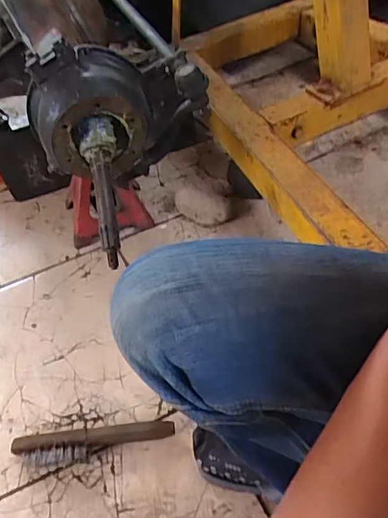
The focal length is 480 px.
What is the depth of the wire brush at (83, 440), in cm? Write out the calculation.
Edges: (10, 452), (175, 432)
Actual size across the line of sight: about 24.6 cm
Size in pixels = sqrt((175 - 10)^2 + (452 - 432)^2) = 166 px
Depth = focal length * actual size / size in pixels = 480 * 24.6 / 166 = 71.1 cm
